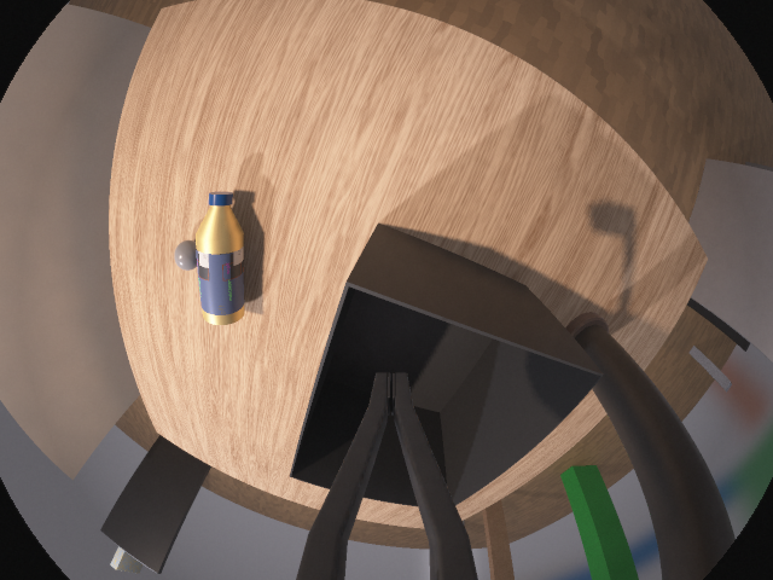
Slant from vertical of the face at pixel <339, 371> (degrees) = 90
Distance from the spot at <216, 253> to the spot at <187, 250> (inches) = 3.1
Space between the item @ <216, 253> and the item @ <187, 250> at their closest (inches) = 0.7
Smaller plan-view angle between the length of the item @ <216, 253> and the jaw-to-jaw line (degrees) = 78
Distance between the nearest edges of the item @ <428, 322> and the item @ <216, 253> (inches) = 5.2
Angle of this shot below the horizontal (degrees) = 66
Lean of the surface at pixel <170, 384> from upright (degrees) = 90
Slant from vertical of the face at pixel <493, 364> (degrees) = 0
